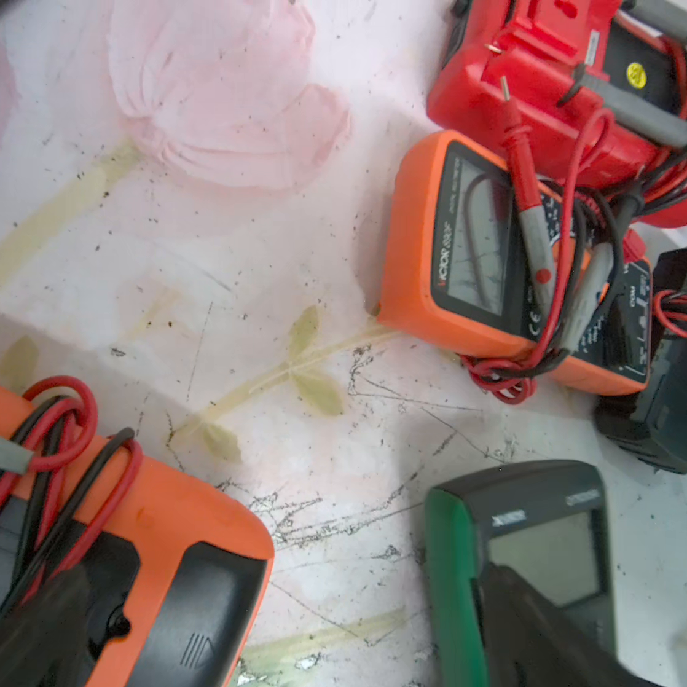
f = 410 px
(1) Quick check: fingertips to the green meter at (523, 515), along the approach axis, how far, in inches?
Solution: About 2.7 in
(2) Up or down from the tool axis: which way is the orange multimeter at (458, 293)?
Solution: Up
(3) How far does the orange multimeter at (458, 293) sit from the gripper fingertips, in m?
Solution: About 0.126 m
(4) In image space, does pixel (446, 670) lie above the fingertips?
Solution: No
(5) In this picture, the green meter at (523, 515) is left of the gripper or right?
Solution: Right
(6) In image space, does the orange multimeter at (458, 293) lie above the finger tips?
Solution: Yes
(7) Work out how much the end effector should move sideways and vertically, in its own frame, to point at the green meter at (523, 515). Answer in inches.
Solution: Right by 4.0 in, down by 1.9 in
